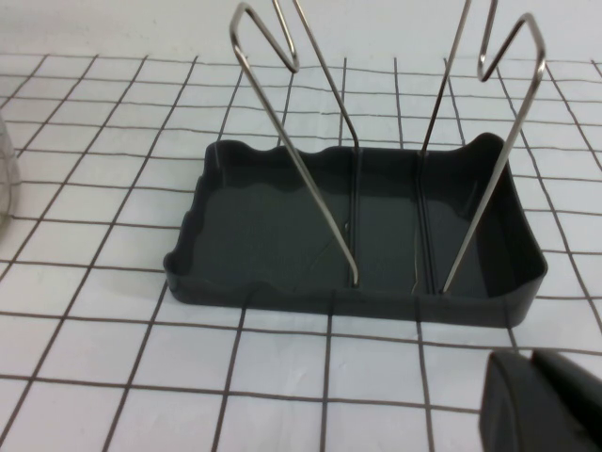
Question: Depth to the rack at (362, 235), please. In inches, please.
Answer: Depth: 15.0 inches.

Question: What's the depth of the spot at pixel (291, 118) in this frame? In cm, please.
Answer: Approximately 49.8 centimeters.

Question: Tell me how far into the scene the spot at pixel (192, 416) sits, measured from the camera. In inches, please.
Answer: 11.0 inches or so.

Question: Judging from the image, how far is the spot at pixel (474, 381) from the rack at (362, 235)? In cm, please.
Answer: That's roughly 12.3 centimeters.

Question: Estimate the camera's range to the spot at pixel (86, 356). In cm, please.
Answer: Maybe 30.6 centimeters.

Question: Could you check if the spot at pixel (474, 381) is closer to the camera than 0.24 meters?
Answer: Nope

